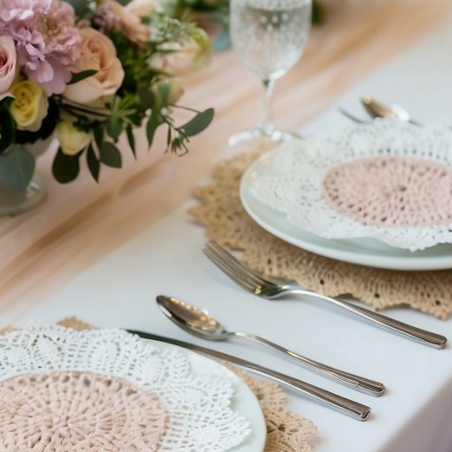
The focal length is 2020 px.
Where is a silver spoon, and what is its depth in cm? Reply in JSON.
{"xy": [221, 333], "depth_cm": 149.3}
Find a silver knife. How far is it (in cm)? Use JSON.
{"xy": [269, 372], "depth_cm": 144.5}
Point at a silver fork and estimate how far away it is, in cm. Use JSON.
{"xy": [290, 288], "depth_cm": 155.6}
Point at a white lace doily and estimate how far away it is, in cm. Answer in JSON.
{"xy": [65, 423], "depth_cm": 136.9}
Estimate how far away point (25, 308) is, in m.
1.55
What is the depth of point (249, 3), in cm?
176.8
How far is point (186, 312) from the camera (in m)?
1.52
